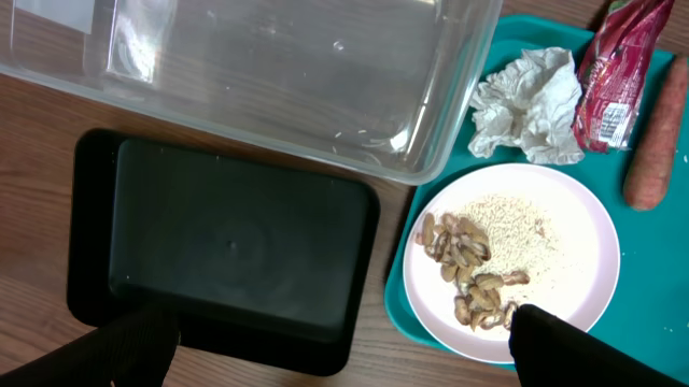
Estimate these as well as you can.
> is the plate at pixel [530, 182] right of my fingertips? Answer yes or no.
Yes.
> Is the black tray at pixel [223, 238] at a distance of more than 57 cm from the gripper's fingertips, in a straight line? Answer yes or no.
No.
